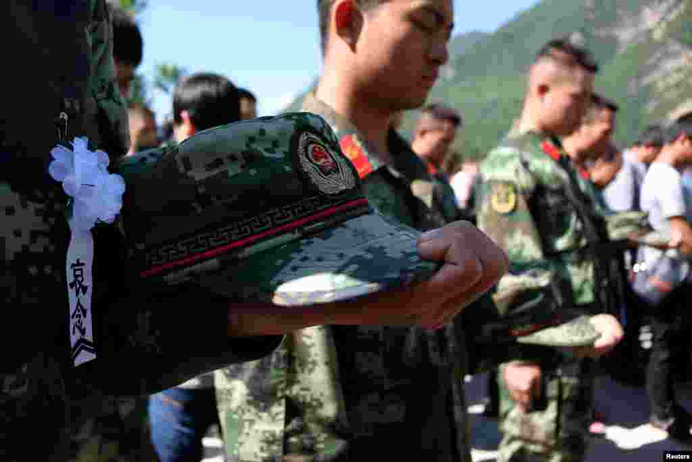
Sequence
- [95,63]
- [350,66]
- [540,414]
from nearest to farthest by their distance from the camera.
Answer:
[95,63]
[350,66]
[540,414]

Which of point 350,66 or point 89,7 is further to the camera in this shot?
point 350,66

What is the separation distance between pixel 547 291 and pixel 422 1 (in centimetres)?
79

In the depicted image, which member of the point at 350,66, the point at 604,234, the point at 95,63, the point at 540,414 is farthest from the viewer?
the point at 604,234

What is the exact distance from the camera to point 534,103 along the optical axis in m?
2.98

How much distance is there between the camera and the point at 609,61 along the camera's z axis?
58.4 meters

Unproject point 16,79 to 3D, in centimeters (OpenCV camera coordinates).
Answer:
(-36, -16, 65)

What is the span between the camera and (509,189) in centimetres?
250

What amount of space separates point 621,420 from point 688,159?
2.03 metres

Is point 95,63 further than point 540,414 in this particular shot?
No

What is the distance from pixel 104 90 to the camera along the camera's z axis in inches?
31.0

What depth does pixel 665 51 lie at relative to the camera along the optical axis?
34.6 m

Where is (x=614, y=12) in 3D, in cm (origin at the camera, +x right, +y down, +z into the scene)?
(1452, -1180, 3256)

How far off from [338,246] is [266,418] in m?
0.79

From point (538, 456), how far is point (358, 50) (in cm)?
182

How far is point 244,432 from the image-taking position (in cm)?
132

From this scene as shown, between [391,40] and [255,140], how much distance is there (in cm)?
87

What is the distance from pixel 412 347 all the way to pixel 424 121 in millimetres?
4142

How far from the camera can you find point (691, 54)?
772 cm

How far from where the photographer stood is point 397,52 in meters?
1.42

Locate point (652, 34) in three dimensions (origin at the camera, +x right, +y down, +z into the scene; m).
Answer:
(3.80, -2.44, 7.46)

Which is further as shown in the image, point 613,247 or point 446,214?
point 613,247

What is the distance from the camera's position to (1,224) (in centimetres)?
63
